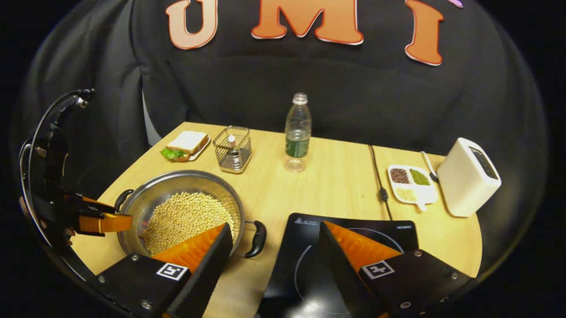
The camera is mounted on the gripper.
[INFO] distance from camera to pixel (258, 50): 19.1 inches
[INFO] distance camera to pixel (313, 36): 16.6 inches
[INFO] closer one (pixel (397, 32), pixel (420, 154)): pixel (397, 32)
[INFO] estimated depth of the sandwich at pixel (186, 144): 20.1 inches
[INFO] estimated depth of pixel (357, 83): 19.9 inches
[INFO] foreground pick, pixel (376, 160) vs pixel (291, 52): pixel (291, 52)
